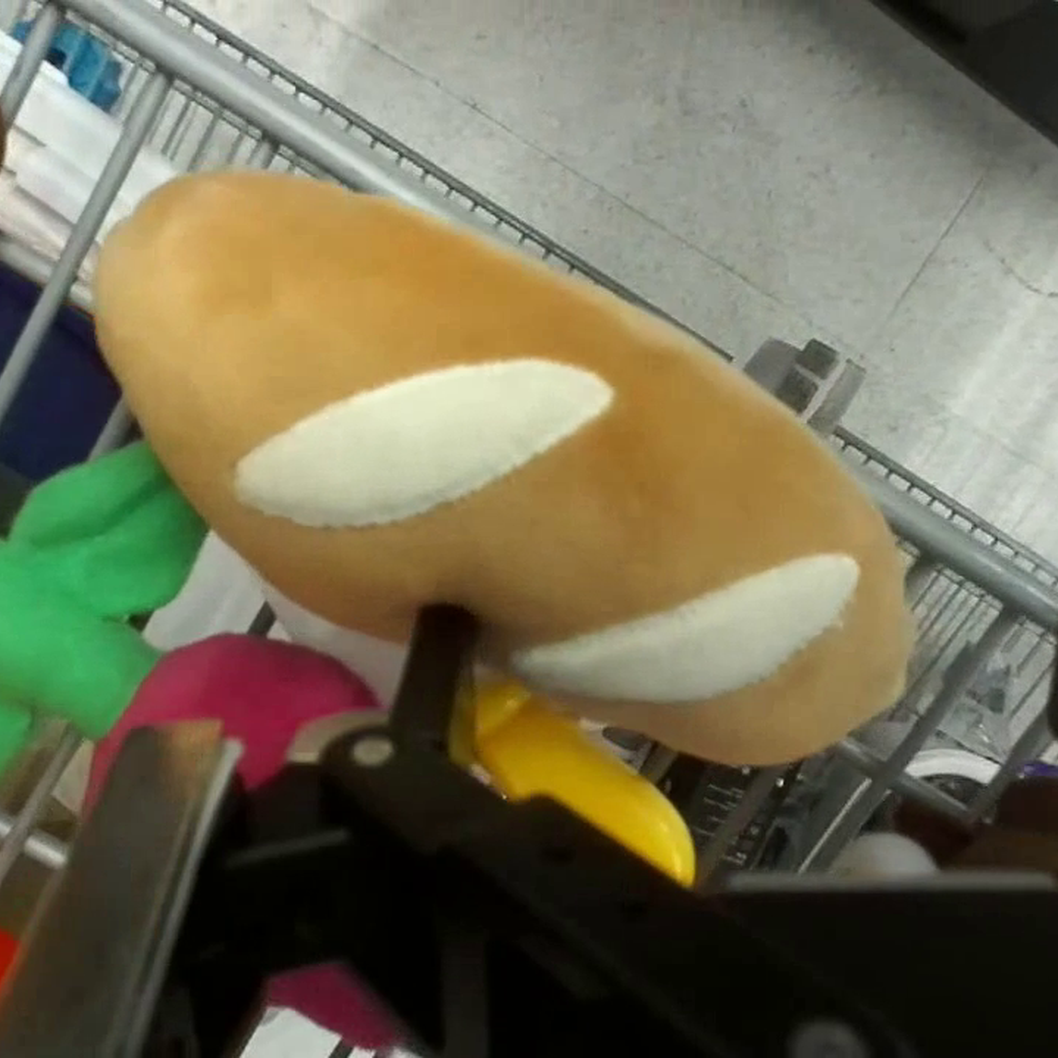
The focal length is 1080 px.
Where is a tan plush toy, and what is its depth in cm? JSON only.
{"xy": [450, 435], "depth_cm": 14.1}
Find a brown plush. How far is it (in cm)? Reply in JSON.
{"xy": [1044, 835], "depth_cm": 18.9}
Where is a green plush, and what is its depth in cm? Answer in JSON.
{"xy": [25, 600], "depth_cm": 18.3}
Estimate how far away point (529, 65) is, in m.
0.864
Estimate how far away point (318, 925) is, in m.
0.115
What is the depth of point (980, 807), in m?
0.209
